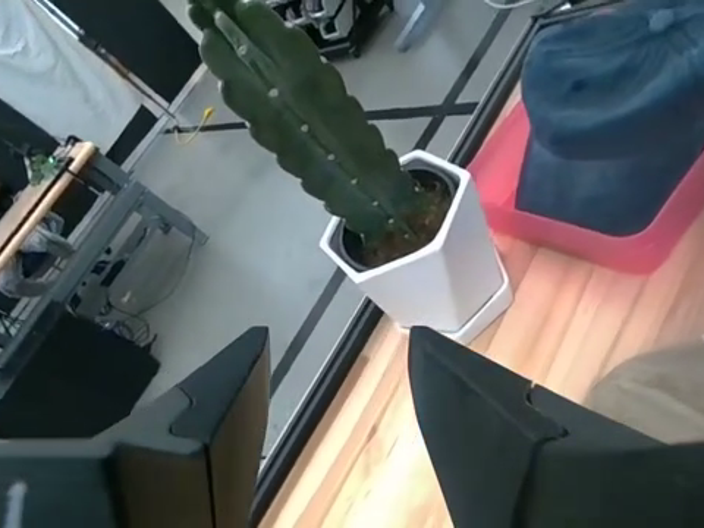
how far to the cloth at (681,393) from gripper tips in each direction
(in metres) Right 0.248m; down 0.132m; forward 0.174m.
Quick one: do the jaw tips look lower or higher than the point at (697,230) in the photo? Lower.
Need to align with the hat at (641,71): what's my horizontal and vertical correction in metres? Right 0.275m; up 0.077m.
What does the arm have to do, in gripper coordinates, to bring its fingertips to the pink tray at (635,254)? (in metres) Right 0.252m; down 0.059m; forward 0.253m.
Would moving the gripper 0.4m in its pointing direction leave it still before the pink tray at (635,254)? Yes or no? No.
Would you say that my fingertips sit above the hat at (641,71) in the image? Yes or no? No.
